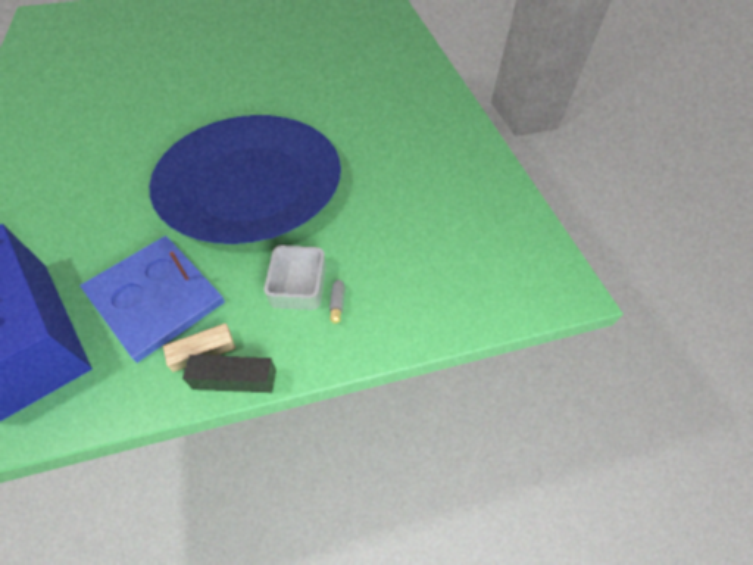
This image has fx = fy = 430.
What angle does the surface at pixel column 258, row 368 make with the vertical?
approx. 90 deg
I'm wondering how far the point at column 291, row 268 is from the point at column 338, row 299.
approx. 3 in
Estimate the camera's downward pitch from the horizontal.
approx. 55 deg
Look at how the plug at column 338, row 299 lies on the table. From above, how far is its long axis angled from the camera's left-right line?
approx. 87 deg
